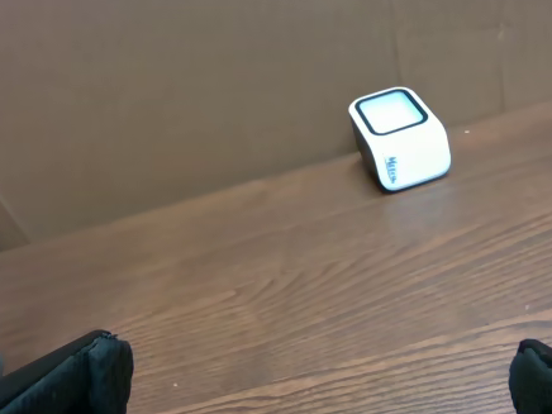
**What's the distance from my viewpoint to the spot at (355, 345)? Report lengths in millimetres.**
308

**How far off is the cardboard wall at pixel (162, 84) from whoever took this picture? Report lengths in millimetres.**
597

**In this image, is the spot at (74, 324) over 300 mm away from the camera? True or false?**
True

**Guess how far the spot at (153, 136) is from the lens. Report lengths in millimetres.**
636

